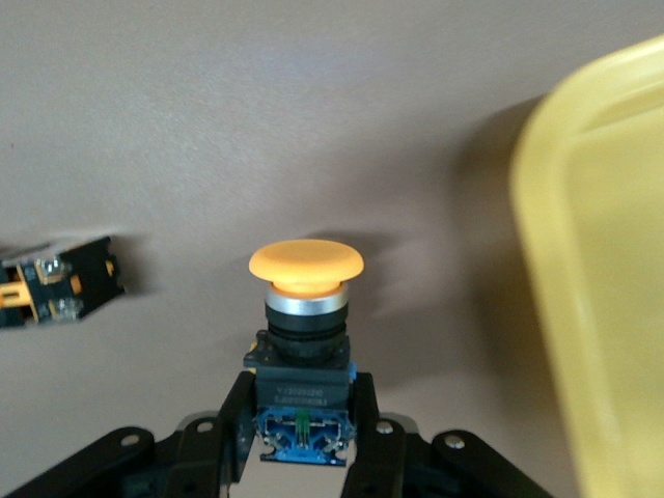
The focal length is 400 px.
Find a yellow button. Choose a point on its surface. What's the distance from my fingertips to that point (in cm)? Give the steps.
Where the fingertips would meet: pixel (308, 396), depth ~ 16.4 cm
Yellow button: pixel (307, 269), depth ~ 12.6 cm
Forward = object depth - fingertip depth = 12.6 - 16.4 = -3.8 cm
Right of the fingertips ~ 0.2 cm
Down from the fingertips ~ -5.4 cm
Distance = sqrt(forward**2 + right**2 + down**2) = sqrt((-3.8)**2 + 0.2**2 + (-5.4)**2) = 6.6 cm
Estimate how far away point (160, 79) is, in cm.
16.4
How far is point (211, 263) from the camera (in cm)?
18.2
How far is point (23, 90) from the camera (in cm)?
17.0
